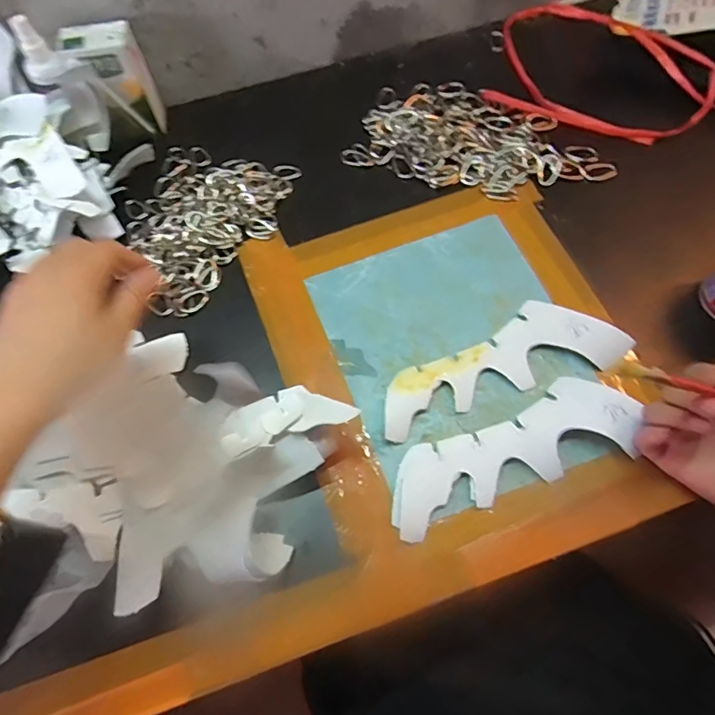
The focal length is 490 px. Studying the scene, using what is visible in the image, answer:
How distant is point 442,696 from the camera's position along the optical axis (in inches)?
19.73

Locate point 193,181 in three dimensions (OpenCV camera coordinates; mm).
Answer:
(-178, -191, 528)

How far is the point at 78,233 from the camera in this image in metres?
0.499

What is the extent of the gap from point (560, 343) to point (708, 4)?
0.518 meters

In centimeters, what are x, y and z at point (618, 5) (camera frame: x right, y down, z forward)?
(35.1, -47.3, 65.4)

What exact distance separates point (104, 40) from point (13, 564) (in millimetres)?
477

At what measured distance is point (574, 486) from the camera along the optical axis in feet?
1.263

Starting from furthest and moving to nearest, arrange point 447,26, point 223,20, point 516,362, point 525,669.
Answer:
1. point 447,26
2. point 223,20
3. point 525,669
4. point 516,362

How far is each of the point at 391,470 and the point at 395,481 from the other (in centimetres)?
1.1

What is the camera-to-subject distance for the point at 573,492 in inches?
15.10

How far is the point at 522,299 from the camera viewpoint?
45.5 cm

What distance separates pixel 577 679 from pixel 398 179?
0.536m

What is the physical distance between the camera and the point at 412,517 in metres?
0.373

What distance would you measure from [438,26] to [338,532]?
64.4cm

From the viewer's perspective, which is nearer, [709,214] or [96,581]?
[96,581]

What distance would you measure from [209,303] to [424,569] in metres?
0.305

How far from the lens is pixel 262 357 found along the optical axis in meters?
0.446

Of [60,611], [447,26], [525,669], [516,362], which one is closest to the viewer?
[60,611]

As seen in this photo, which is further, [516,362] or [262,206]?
[262,206]

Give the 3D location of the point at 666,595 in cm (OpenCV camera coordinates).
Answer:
(52.1, 40.0, 82.0)

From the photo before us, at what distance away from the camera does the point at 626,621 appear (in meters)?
0.478

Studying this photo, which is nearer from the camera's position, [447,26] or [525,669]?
[525,669]

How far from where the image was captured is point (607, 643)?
47.5cm
